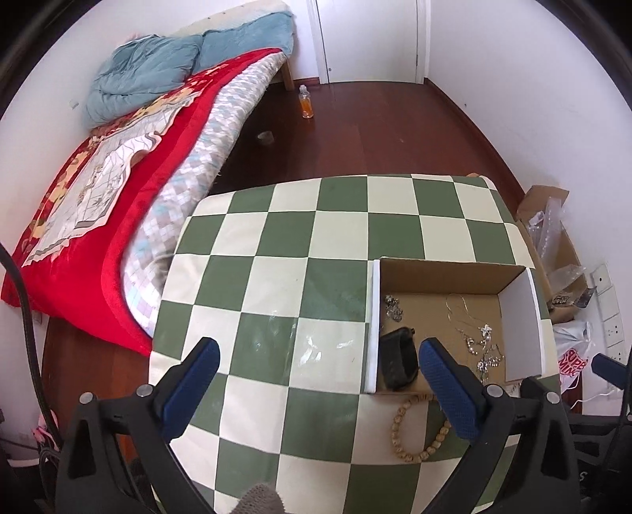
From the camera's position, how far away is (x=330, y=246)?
12.05 inches

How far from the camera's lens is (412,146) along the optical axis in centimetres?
105.3

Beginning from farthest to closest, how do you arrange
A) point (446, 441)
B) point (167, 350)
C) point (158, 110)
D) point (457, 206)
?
point (158, 110) > point (457, 206) > point (167, 350) > point (446, 441)

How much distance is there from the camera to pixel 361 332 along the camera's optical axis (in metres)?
0.250

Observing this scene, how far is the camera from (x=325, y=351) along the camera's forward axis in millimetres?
245

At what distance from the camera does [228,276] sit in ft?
1.000

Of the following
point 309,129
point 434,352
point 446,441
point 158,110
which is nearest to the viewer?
point 434,352

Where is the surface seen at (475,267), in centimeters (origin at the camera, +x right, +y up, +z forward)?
(15.4, 0.1, 20.1)

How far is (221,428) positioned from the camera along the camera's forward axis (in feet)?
0.696

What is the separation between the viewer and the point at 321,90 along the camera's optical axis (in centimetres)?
154.0

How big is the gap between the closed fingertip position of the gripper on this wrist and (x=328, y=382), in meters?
0.128

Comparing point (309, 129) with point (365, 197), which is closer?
point (365, 197)

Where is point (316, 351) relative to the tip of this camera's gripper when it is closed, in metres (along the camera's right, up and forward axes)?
(0.000, -0.053, 0.116)

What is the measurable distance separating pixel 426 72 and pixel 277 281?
224.1 centimetres

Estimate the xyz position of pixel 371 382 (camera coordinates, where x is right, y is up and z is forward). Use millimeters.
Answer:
(40, -85, 163)

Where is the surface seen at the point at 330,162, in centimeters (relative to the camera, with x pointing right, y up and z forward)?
(6.0, 48.5, 104.0)

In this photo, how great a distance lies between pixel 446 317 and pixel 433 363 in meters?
0.178

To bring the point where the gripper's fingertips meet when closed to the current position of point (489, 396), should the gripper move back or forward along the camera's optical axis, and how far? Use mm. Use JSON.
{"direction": "back", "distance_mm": 72}

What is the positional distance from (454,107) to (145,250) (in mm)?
1830

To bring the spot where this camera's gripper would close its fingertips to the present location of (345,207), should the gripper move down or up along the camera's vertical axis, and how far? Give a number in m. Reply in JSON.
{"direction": "up", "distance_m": 0.121}

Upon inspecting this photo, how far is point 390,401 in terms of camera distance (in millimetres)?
210

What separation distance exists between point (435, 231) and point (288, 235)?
20.0cm

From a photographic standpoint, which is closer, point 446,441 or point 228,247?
point 446,441

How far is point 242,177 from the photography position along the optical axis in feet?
3.510

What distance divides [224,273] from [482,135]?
4.759 feet

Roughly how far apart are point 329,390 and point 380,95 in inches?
73.38
